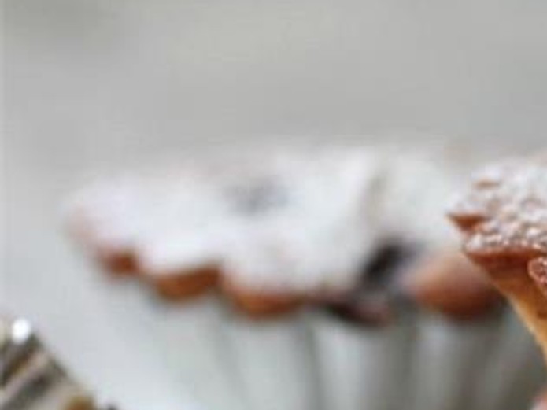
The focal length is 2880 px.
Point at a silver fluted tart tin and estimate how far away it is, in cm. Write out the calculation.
Position in the image: (342, 373)
Endpoints: (106, 306), (532, 396)
Apparent size = √((532 − 106)² + (396 − 306)²) = 435 px
True size ≈ 7.0 cm
Distance = focal length × true size / apparent size = 2880 × 7.0 / 435 = 46.3 cm
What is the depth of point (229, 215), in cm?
48.2
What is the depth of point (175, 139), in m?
0.605
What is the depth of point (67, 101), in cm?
60.6
